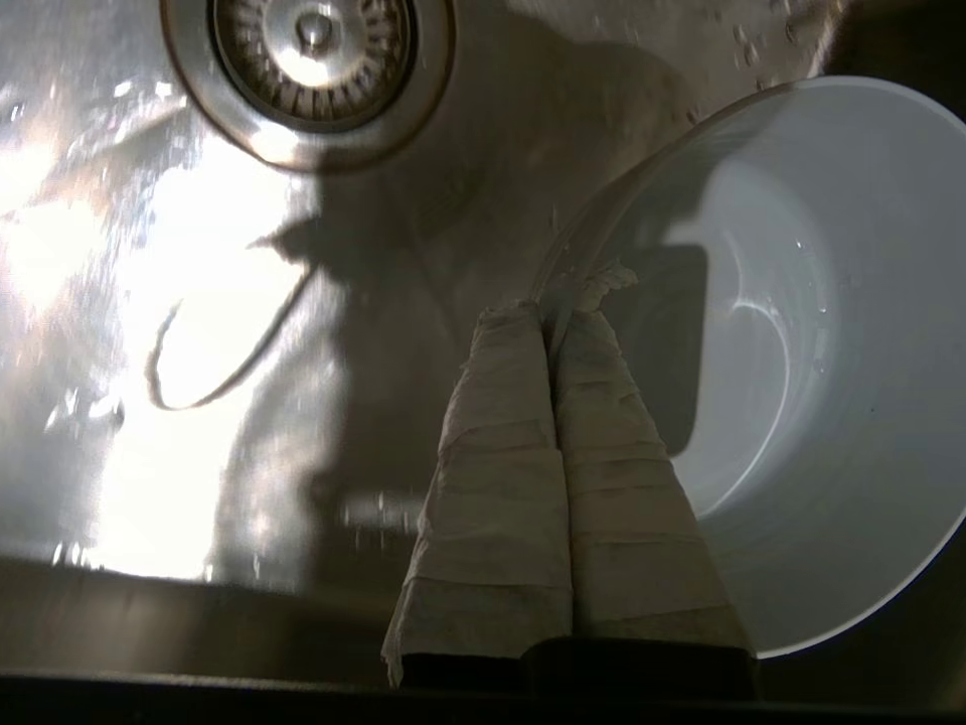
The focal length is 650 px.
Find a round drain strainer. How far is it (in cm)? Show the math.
Location: (313, 53)
Endpoints: (226, 65), (408, 65)
Size in the image = 408 - 226 = 182 px
Real size: about 7.7 cm
Distance = focal length * real size / size in the image = 650 * 7.7 / 182 = 27.5 cm
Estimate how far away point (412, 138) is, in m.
0.296
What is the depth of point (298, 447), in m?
0.318
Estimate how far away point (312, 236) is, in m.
0.297
